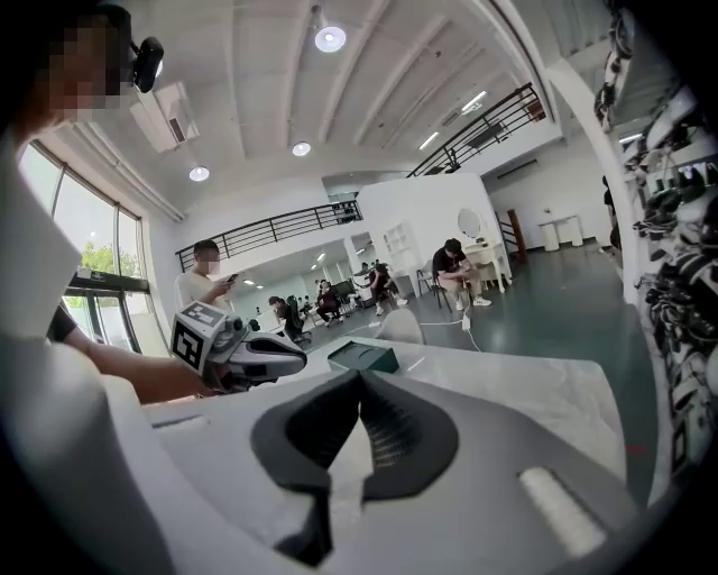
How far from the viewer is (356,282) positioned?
4.942 m

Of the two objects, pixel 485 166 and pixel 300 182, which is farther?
pixel 300 182

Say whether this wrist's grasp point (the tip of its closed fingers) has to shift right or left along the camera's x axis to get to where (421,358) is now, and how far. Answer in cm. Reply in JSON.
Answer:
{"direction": "right", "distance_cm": 22.2}

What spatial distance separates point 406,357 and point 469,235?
3.307 metres

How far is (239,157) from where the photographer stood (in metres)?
4.099

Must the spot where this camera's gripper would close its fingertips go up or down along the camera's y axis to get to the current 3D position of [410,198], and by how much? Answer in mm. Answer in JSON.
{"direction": "up", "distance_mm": 2213}

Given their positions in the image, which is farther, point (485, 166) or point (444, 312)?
point (485, 166)

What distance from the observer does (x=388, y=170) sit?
6.435 meters

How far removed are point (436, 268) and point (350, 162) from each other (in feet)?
19.372

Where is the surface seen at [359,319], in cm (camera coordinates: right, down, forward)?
(-1.7, 81.7, 407.8)

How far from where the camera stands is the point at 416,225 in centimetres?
395.5

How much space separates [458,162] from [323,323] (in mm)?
6369

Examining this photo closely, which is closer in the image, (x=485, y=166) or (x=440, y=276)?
(x=440, y=276)

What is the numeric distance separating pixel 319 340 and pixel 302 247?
2.878 meters

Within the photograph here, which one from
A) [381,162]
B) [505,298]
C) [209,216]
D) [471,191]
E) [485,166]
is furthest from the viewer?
[381,162]

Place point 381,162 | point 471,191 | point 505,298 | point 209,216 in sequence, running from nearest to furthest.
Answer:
point 505,298 < point 471,191 < point 209,216 < point 381,162

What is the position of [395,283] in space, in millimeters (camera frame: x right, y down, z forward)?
(911, -63, 4325)

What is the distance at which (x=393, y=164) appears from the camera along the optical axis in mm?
6519

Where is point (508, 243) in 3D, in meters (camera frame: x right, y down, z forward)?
(4.011, -1.159, 3.646)

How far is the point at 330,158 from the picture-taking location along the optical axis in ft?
18.130

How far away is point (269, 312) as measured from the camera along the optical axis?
2.320m

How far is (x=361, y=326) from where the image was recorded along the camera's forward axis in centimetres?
358.4

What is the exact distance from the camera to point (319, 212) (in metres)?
5.285

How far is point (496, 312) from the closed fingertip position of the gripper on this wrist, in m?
2.574

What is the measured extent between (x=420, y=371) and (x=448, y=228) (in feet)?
11.771

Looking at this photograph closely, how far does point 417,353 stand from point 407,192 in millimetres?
4218

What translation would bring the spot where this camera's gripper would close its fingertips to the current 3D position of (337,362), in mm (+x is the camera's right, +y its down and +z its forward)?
(-80, 233, 494)
